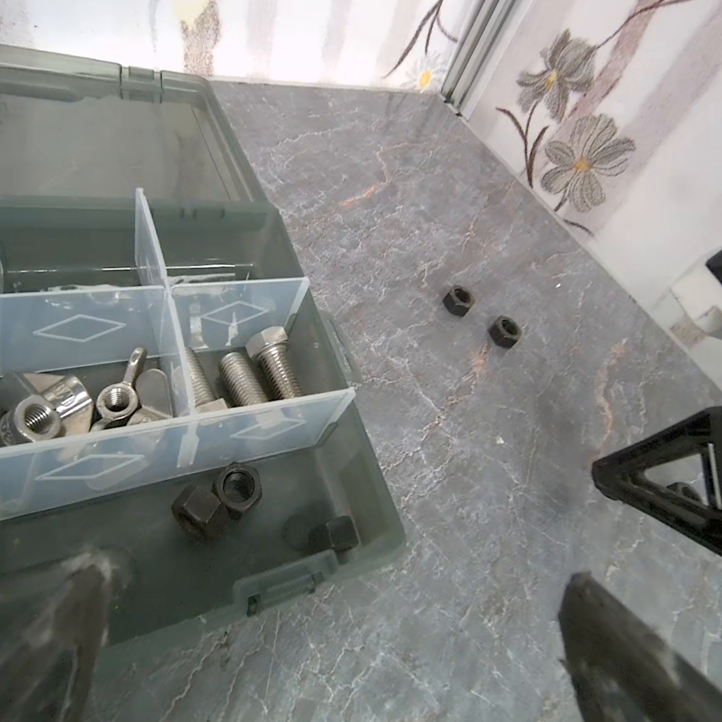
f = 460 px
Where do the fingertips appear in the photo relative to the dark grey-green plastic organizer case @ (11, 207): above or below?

below

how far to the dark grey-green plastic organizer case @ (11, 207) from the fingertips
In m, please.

0.225 meters

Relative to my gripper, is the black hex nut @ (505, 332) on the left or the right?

right

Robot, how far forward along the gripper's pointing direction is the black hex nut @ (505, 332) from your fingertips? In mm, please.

248 millimeters

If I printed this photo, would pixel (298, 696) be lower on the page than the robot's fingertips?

yes

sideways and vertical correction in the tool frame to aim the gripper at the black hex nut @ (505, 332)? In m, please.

0.136 meters to the right, then 0.069 meters down

